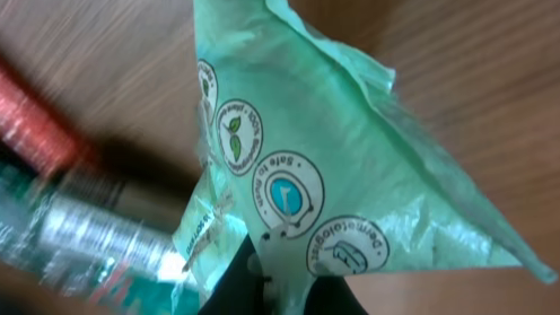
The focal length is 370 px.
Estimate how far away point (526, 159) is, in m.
0.131
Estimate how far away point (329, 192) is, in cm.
6.8
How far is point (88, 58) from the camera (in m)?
0.150
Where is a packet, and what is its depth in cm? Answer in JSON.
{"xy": [349, 185], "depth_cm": 6.8}
